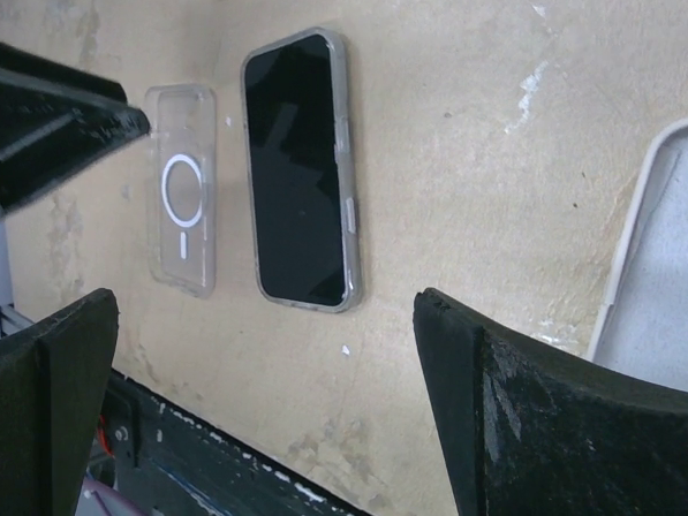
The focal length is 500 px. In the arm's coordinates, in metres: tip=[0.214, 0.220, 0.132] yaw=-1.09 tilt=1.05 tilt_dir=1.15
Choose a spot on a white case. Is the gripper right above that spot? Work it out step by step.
White case: pixel (683, 251)
Going straight down, the gripper lands at: (458, 254)
Error right in the picture ~ 0.082 m
Error up in the picture ~ 0.011 m
Picture right, in the arm's axes = (cos(yaw), sin(yaw)) = (cos(-1.09), sin(-1.09)) = (0.462, -0.887)
Picture up, in the arm's axes = (-sin(yaw), cos(yaw)) = (0.887, 0.462)
Move = error right * picture right + error up * picture up = 0.082 * (0.462, -0.887) + 0.011 * (0.887, 0.462) = (0.048, -0.068) m
Goal = tip + move = (0.214, 0.220) + (0.048, -0.068) = (0.262, 0.152) m
Distance to move = sqrt(0.048**2 + (-0.068)**2) = 0.083 m
Lined up (within 0.02 m)? 0.083 >= 0.02, so no
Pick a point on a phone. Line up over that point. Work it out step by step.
Phone: pixel (300, 171)
Going straight down, the gripper lands at: (458, 254)
Error right in the picture ~ -0.088 m
Error up in the picture ~ 0.039 m
Picture right, in the arm's axes = (cos(yaw), sin(yaw)) = (cos(-1.09), sin(-1.09)) = (0.462, -0.887)
Picture up, in the arm's axes = (-sin(yaw), cos(yaw)) = (0.887, 0.462)
Move = error right * picture right + error up * picture up = -0.088 * (0.462, -0.887) + 0.039 * (0.887, 0.462) = (-0.006, 0.096) m
Goal = tip + move = (0.214, 0.220) + (-0.006, 0.096) = (0.208, 0.316) m
Distance to move = sqrt((-0.006)**2 + 0.096**2) = 0.096 m
Lined up before moving (within 0.02 m)? 0.096 >= 0.02, so no
